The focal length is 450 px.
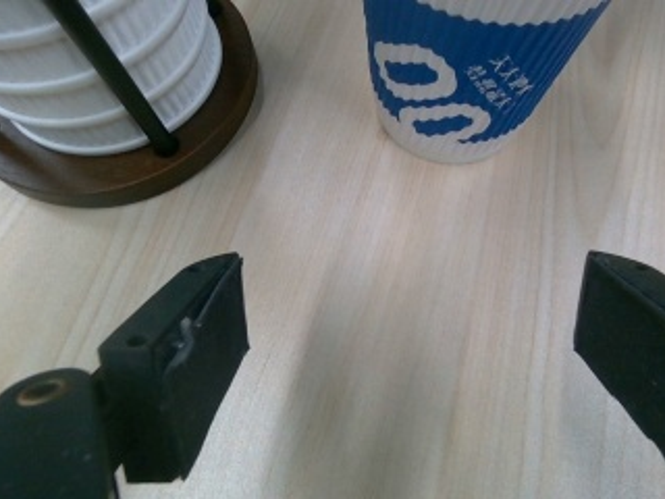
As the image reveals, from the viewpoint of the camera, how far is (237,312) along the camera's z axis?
0.300ft

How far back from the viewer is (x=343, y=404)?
0.133 metres

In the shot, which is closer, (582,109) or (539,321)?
(539,321)

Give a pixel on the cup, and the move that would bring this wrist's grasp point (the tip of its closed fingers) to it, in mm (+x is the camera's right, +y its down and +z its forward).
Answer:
(468, 71), offset (17, -54, 3)

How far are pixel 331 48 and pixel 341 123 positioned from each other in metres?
0.039

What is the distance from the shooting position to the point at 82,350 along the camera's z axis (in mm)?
144

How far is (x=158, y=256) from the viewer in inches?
6.10

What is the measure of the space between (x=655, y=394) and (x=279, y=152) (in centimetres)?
13.6

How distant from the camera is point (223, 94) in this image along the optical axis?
0.166m

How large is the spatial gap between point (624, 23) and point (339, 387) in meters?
0.193

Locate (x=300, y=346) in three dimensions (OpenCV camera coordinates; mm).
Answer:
(-10, 30, 141)

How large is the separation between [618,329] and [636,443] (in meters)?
0.072

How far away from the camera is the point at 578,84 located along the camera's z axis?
174 mm

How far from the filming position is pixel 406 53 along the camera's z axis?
0.120 metres

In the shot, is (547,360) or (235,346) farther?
(547,360)

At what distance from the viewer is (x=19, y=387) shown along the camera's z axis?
0.209ft

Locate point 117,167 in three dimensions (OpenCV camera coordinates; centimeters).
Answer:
(-7.2, -2.7, 15.6)

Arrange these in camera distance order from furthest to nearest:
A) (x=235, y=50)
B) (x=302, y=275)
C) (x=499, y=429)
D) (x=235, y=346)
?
(x=235, y=50), (x=302, y=275), (x=499, y=429), (x=235, y=346)
